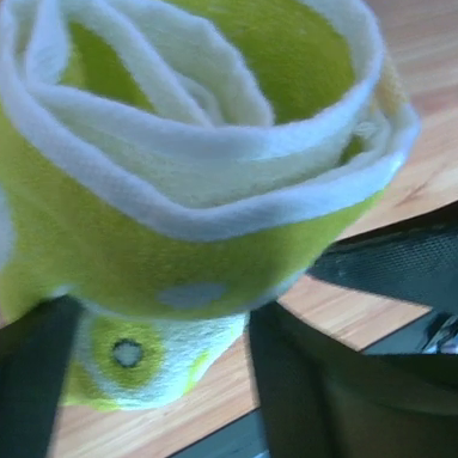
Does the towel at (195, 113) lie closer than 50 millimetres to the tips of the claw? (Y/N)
N.

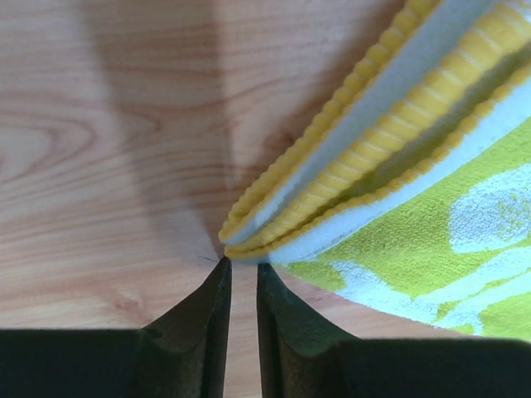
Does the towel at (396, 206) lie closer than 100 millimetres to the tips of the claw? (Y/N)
Y.

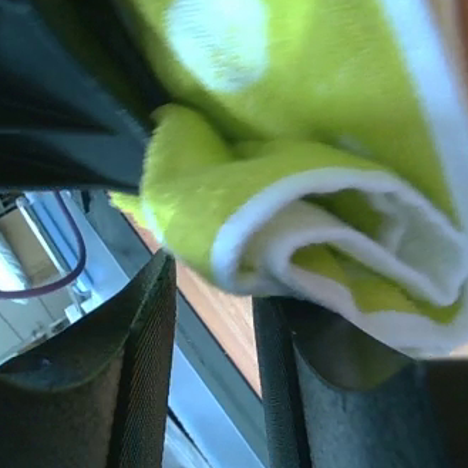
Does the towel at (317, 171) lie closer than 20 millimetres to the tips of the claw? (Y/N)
N.

